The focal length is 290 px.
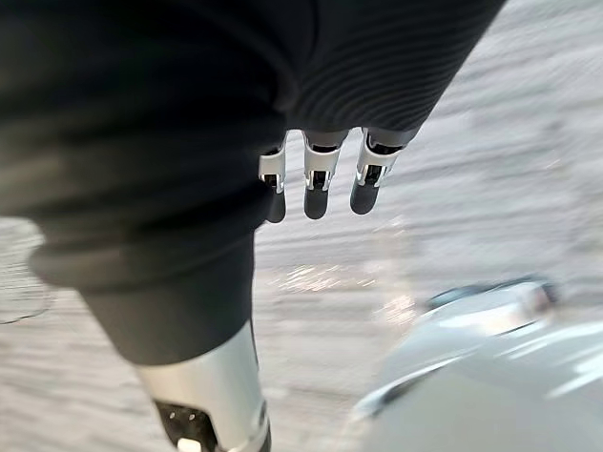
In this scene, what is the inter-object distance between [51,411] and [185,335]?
1.418 meters

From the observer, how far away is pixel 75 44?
0.128 feet

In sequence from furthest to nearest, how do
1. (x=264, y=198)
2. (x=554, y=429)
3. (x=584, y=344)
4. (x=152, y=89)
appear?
(x=584, y=344) > (x=554, y=429) > (x=264, y=198) > (x=152, y=89)

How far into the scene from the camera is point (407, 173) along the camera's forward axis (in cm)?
54.0

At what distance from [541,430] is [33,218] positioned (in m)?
0.217

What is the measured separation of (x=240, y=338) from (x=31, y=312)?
1.370m

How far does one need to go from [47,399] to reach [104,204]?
56.14 inches

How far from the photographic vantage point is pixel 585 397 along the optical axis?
15.0cm

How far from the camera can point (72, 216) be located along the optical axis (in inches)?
1.91

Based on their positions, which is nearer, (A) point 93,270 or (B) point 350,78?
(A) point 93,270

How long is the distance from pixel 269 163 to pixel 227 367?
0.329ft

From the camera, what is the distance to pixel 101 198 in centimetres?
4.8

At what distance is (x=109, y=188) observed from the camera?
0.048 m

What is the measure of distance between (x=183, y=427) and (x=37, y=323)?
1330 mm

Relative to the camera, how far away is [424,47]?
0.067 metres

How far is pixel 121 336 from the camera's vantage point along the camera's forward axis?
0.194 feet

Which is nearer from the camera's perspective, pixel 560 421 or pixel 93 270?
pixel 93 270

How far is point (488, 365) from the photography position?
19.0 centimetres

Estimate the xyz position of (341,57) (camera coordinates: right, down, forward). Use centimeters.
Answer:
(0.9, -3.8, 6.7)

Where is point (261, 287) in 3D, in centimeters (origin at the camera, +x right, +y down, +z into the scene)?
(-9.4, 14.7, 67.5)

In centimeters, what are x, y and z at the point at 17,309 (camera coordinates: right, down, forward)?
(-106.9, 31.4, 103.5)

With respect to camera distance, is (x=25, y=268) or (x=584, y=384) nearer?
(x=584, y=384)

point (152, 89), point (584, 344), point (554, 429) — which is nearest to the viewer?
point (152, 89)
